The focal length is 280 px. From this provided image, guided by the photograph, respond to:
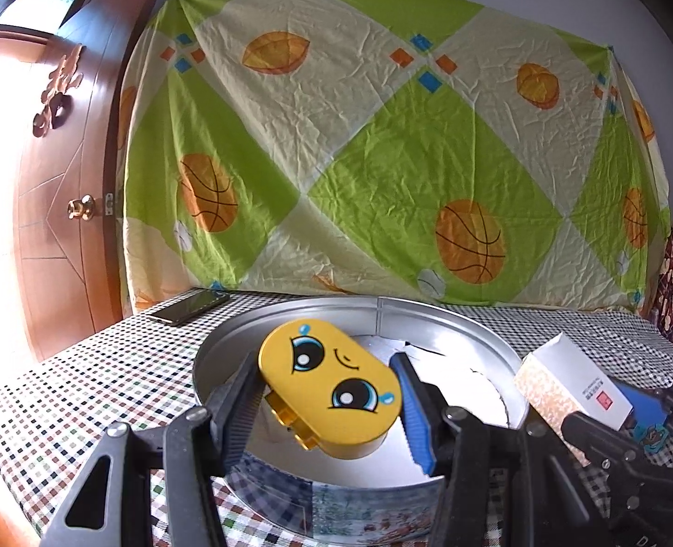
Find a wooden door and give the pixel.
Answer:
(57, 202)

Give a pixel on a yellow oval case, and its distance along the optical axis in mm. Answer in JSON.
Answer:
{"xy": [330, 387], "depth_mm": 96}

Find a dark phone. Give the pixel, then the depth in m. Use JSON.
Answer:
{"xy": [189, 306], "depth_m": 0.446}

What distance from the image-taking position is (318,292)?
0.55m

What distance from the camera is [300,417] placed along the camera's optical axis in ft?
0.29

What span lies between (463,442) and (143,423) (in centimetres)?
24.2

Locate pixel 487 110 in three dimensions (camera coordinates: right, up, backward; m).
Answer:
(0.295, 0.319, -0.425)

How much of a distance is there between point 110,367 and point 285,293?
0.36 metres

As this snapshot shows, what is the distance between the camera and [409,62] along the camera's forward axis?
1.373 feet

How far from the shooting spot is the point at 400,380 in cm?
9.9

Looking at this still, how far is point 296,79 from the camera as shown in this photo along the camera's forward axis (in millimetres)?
443

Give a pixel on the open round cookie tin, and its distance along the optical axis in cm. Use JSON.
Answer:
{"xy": [450, 322], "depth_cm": 28.9}

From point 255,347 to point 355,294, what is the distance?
29.3 centimetres

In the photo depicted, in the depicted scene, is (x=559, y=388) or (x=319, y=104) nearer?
(x=559, y=388)

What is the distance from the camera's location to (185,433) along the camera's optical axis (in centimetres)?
6.1

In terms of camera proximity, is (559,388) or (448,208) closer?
(559,388)

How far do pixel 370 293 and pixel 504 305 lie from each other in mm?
292

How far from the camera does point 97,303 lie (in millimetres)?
540

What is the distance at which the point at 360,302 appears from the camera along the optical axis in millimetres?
347

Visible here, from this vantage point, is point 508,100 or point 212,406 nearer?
point 212,406

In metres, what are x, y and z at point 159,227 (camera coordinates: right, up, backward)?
(-0.393, 0.106, -0.535)
